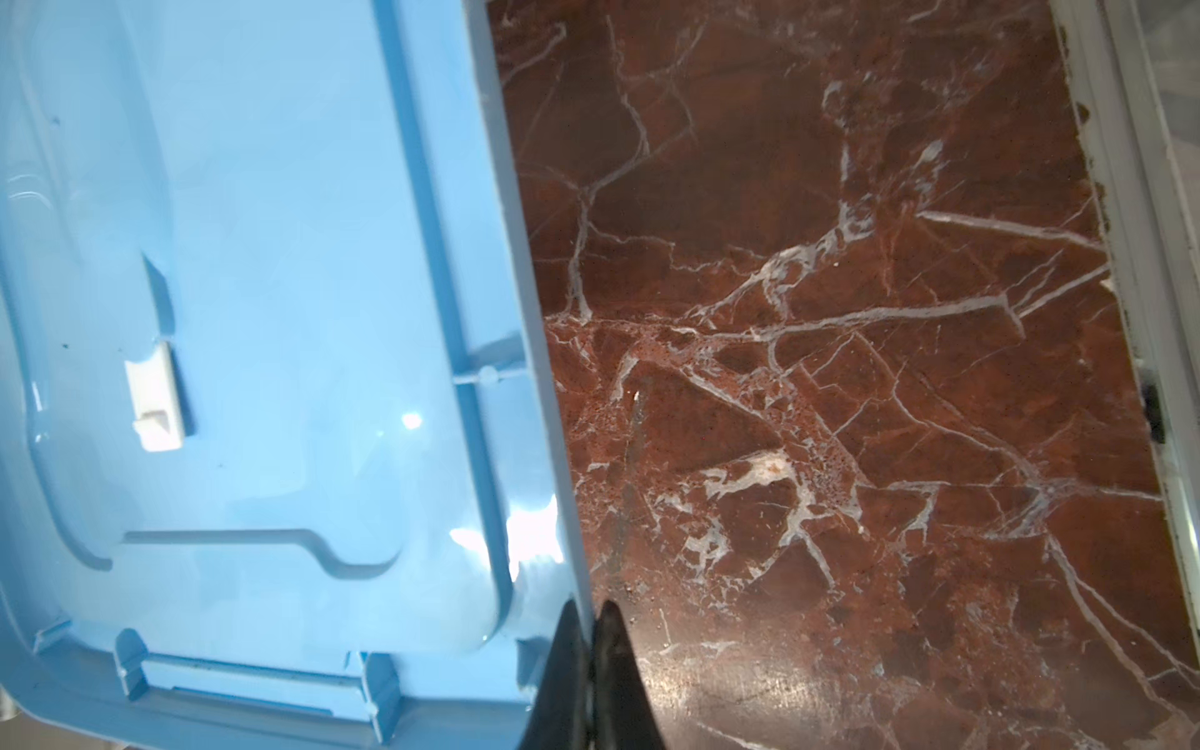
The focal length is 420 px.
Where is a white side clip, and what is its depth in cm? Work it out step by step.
Pixel: (152, 376)
Endpoints: (146, 359), (162, 450)
Apparent span = √((162 − 146)² + (450 − 359)²) = 92 px
Real span ≈ 2.6 cm
Depth = focal length × real span / apparent span = 420 × 2.6 / 92 = 11.9 cm
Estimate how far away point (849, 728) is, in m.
0.23
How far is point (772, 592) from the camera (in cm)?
24.5
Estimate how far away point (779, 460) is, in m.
0.25
